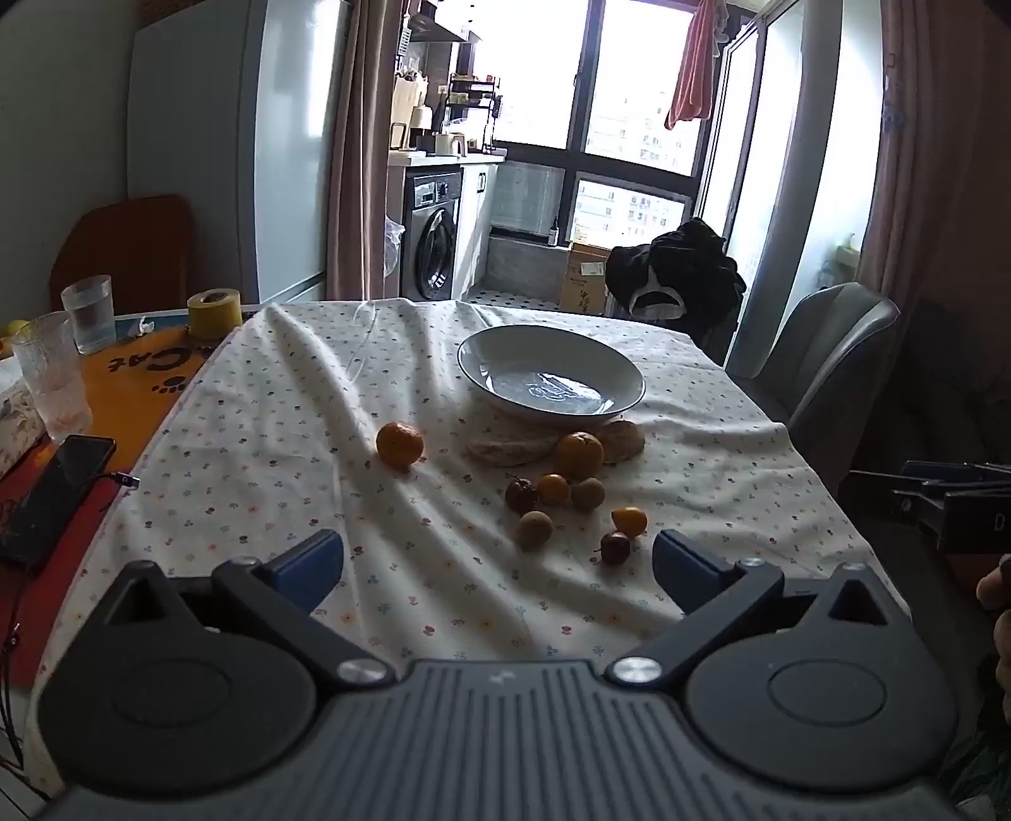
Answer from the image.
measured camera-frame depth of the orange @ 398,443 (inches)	15
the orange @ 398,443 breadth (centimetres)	4
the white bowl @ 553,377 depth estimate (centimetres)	55
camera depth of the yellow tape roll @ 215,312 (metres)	0.54
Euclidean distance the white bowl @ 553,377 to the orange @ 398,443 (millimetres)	235
